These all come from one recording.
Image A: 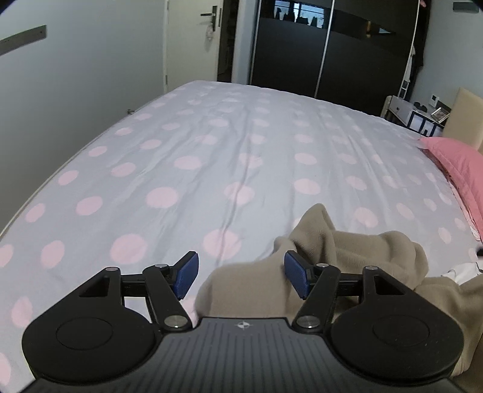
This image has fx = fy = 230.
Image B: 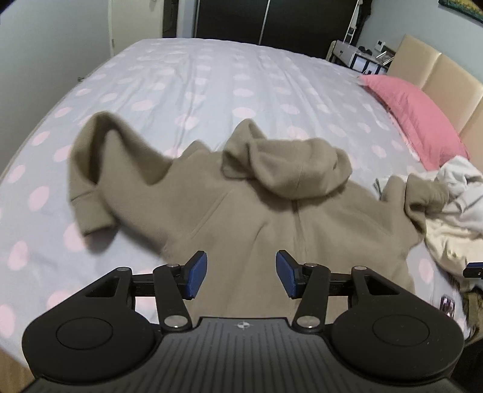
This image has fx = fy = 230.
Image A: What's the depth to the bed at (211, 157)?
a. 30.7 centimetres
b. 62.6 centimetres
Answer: b. 62.6 centimetres
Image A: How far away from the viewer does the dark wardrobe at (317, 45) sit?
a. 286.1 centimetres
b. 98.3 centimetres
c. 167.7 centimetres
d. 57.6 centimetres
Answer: c. 167.7 centimetres
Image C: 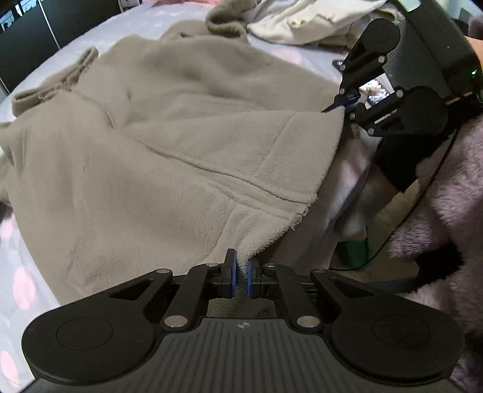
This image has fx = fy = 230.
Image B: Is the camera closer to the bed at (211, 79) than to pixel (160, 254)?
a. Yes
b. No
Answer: b. No
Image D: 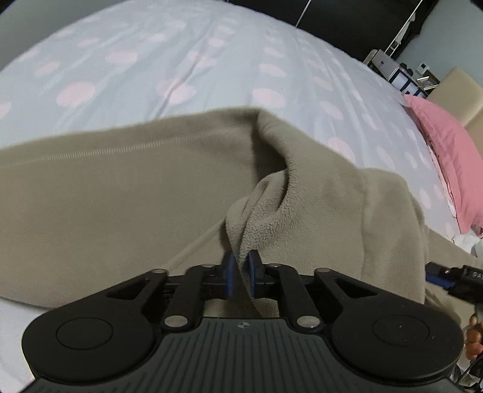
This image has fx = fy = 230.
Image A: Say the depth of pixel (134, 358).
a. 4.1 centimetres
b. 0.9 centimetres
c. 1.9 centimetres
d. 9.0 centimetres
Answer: a. 4.1 centimetres
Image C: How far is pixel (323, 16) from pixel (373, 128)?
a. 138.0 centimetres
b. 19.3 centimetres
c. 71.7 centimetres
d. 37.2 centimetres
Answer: d. 37.2 centimetres
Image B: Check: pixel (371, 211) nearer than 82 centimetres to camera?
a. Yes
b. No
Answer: a. Yes
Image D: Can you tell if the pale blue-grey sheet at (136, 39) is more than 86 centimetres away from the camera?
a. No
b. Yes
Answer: a. No
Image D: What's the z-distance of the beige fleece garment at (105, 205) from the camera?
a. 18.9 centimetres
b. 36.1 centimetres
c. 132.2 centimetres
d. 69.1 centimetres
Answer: a. 18.9 centimetres
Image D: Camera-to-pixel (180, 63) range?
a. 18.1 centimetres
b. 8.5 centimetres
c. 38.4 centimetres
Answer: c. 38.4 centimetres
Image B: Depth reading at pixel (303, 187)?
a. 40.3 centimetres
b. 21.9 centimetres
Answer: a. 40.3 centimetres
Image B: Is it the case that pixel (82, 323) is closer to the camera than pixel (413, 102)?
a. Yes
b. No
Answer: a. Yes
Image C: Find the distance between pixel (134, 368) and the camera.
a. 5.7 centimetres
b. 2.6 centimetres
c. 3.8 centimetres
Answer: c. 3.8 centimetres
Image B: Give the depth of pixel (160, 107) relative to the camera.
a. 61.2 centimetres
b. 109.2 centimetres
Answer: a. 61.2 centimetres
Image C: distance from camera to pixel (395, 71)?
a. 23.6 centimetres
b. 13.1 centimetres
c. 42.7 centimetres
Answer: b. 13.1 centimetres
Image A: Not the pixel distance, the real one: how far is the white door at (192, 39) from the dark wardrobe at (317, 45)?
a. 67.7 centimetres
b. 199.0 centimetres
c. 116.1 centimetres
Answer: c. 116.1 centimetres
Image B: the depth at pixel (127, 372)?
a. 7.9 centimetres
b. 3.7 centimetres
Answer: b. 3.7 centimetres
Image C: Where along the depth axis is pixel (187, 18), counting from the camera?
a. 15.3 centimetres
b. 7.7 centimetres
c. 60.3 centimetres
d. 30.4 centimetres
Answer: c. 60.3 centimetres
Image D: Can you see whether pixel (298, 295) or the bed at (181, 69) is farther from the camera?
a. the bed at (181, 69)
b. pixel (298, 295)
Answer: a. the bed at (181, 69)
